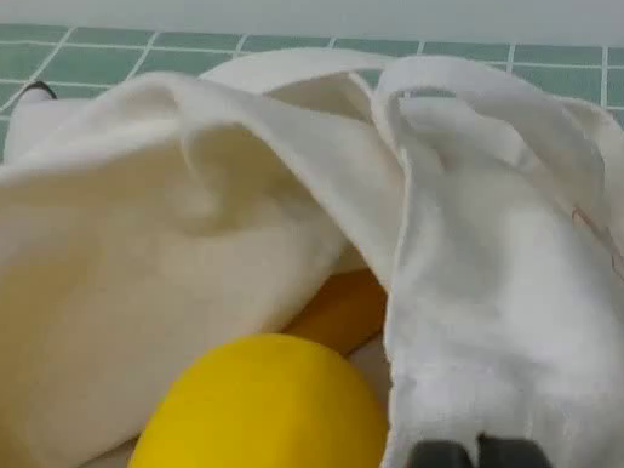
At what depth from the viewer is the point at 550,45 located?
598mm

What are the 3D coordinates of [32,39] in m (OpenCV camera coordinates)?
(-0.156, -0.109, 0.643)

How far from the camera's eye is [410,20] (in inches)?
23.90

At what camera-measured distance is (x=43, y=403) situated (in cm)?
31.5

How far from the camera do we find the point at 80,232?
293mm

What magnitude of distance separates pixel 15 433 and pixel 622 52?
398 millimetres

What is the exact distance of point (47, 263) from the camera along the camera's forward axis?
0.30 metres

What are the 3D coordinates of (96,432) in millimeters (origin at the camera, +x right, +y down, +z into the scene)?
(-61, 57, 323)

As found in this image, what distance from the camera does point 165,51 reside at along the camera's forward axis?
24.38 inches

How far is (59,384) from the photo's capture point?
1.029 ft

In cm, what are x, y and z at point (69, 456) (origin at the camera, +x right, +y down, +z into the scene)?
(-6.8, 6.4, 32.5)

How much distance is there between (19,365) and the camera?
0.31 meters

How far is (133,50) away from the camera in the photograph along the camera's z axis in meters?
0.62
